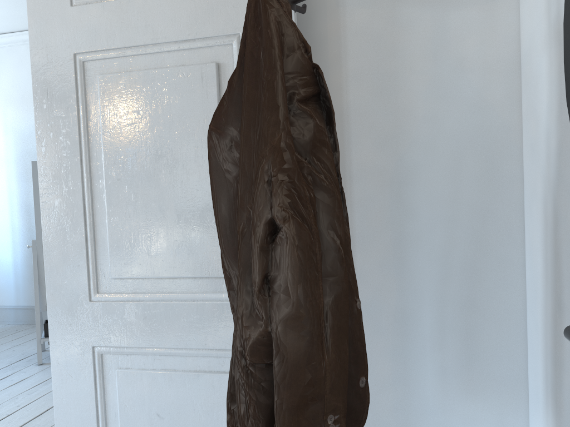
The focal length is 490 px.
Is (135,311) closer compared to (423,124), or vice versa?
(423,124)

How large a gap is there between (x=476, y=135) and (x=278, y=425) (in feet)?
2.49

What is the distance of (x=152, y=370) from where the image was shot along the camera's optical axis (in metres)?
1.20

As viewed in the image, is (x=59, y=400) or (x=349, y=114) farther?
(x=59, y=400)

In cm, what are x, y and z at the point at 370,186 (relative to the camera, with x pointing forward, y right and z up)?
(114, 20, 8)

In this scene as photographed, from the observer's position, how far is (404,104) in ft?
3.66

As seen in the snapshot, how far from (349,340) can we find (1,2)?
4.47 metres

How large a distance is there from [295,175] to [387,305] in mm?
578

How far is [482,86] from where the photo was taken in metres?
1.08

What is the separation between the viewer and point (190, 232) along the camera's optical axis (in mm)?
1152

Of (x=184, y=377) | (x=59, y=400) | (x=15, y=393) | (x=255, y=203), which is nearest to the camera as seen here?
(x=255, y=203)

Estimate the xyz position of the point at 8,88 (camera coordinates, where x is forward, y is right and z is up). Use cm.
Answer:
(482, -271, 132)

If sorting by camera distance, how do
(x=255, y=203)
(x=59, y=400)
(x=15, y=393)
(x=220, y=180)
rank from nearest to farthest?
(x=255, y=203)
(x=220, y=180)
(x=59, y=400)
(x=15, y=393)

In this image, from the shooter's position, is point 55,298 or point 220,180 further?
point 55,298

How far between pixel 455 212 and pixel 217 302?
0.58 meters

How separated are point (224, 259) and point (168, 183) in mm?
408

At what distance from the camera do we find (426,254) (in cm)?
112

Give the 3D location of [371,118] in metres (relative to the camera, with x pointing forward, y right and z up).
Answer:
(1.13, 0.20, 0.24)

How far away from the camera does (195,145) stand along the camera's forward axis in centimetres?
114

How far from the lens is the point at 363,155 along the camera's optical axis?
1.14 meters

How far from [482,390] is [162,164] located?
0.90 metres

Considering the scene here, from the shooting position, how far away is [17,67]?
4790mm

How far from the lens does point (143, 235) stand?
1178mm
